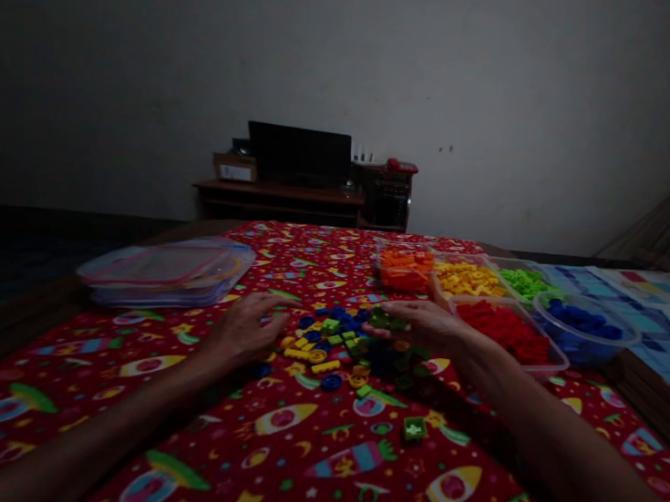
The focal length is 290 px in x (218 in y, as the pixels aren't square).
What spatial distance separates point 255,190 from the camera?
1805 millimetres

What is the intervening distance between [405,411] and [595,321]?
339mm

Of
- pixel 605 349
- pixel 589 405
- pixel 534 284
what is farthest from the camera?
pixel 534 284

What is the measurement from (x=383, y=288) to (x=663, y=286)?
1.750m

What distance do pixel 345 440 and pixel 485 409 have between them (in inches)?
5.97

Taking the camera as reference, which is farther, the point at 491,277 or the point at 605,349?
the point at 491,277

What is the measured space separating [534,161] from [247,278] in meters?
2.022

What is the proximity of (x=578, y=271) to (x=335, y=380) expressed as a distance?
1.568 metres

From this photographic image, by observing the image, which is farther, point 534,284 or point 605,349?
point 534,284

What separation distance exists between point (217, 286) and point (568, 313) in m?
0.546

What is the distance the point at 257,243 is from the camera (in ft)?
2.420

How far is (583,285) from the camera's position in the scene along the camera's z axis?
1071 millimetres

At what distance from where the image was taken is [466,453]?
0.746 feet

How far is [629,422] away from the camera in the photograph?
233mm

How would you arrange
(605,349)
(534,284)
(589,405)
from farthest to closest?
(534,284), (605,349), (589,405)

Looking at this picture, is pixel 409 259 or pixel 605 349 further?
pixel 409 259

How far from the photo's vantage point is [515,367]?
0.224 m

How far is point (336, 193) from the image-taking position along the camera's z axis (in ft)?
6.222

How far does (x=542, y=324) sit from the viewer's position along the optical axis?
0.345m

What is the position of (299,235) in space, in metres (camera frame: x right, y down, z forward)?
(-0.085, -0.050, 0.810)

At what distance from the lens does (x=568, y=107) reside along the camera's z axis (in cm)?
149.0

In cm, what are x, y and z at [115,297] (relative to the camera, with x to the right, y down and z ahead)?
(-29.9, 9.2, 50.5)

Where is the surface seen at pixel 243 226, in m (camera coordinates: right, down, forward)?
(-0.223, -0.080, 0.859)
